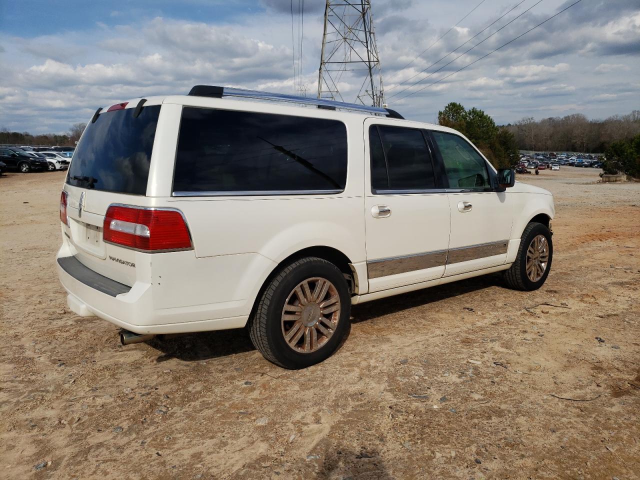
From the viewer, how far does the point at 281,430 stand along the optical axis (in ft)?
9.94

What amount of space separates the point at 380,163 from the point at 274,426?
2.39 meters

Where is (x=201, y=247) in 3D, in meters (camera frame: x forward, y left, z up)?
(3.19, 0.77, -0.05)

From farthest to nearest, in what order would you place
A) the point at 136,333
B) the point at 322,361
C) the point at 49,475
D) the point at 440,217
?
the point at 440,217 > the point at 322,361 > the point at 136,333 > the point at 49,475

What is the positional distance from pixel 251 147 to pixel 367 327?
2.25 meters

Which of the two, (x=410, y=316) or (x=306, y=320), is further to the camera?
(x=410, y=316)

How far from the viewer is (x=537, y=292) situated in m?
5.99

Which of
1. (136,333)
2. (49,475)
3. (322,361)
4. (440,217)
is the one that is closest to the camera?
(49,475)

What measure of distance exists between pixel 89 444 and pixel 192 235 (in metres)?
1.38

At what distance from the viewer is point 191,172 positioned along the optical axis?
3.21 metres

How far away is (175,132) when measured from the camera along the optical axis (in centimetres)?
320

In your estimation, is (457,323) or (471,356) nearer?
(471,356)

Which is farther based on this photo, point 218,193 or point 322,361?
point 322,361

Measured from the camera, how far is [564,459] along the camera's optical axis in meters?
2.72

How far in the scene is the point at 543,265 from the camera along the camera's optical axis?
607 cm

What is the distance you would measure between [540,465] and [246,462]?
1616mm

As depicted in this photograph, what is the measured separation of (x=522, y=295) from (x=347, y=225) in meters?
3.04

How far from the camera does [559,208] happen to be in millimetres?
15742

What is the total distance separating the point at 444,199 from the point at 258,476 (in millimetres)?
3152

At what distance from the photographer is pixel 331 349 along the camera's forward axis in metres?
4.00

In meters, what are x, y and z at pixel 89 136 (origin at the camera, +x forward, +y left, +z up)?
(3.96, 1.87, 0.84)

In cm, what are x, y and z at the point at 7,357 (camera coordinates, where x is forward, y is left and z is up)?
(412, 264, -99)

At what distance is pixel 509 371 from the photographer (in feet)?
12.5
